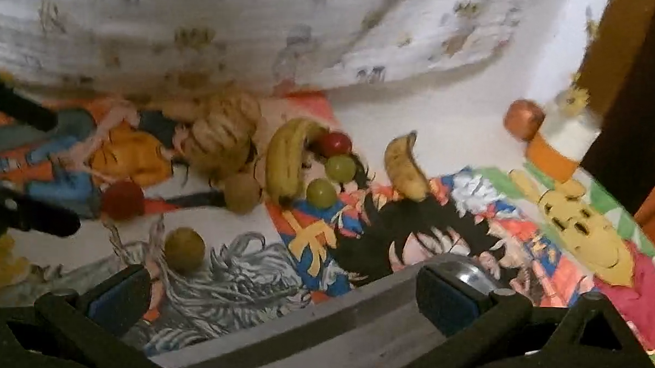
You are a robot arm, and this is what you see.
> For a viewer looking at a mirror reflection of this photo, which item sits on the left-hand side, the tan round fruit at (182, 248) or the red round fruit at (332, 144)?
the red round fruit
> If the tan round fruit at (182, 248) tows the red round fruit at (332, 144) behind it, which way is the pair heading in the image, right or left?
left
